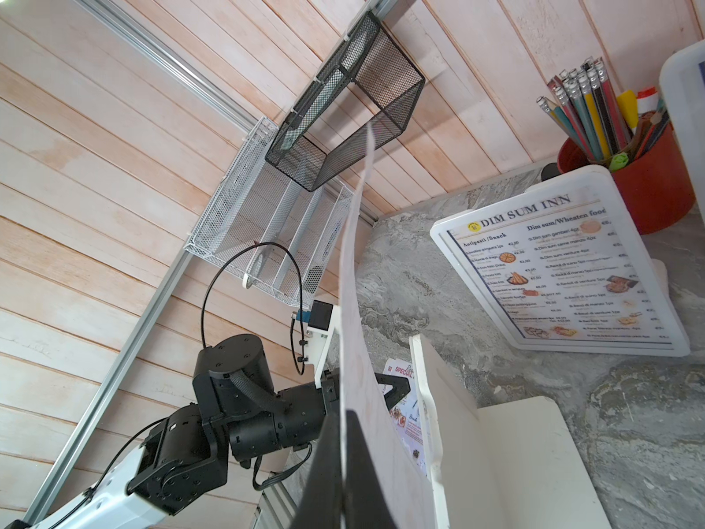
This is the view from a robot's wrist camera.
Ranking point 648,315 and point 96,104 by depth, the farther comes out as point 96,104.
Ranking point 598,199 and point 618,324 by depth, the farther comes out as point 618,324.
Ranking point 656,502 and point 559,56 by depth, the farther comes out as point 559,56.
The segment joining point 656,502 and point 559,56 has a length of 50.6 cm.
Point 319,337 appears at a camera distance of 35.0 cm.
Going straight from point 618,324 to point 96,104 covers 98.9 cm.
